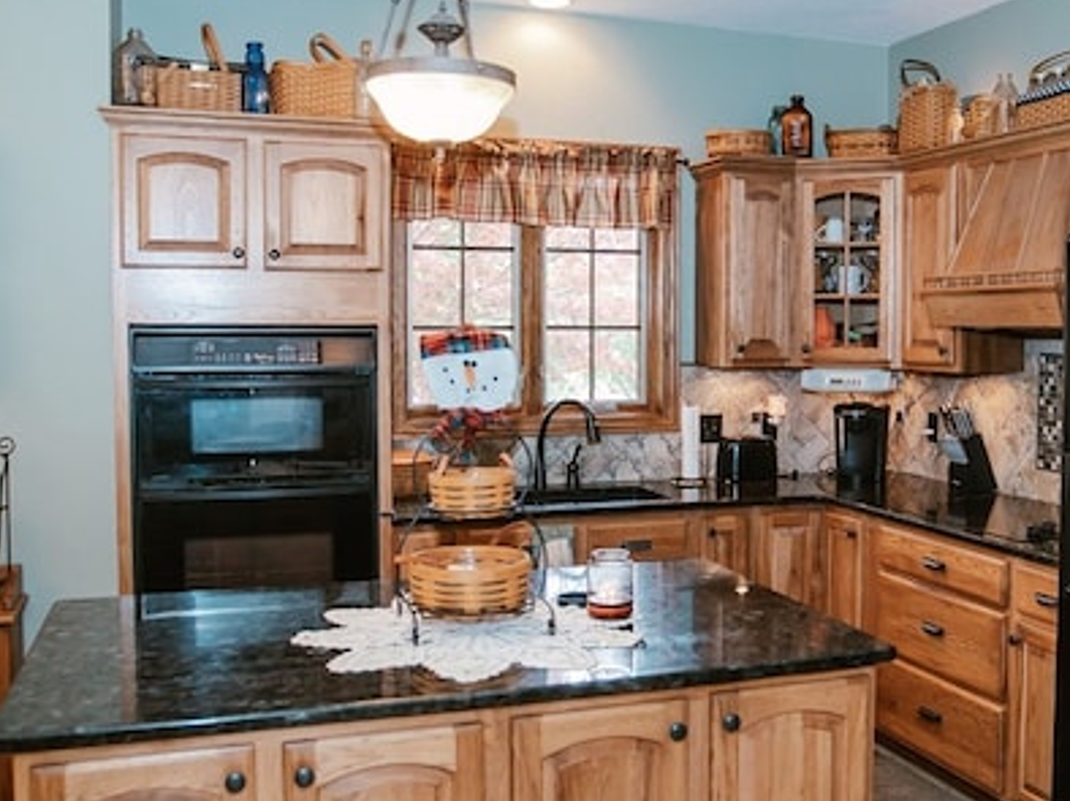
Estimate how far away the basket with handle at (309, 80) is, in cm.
420.7
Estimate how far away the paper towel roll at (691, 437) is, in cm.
528.9
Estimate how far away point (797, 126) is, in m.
5.16
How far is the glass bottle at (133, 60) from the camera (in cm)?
407.0
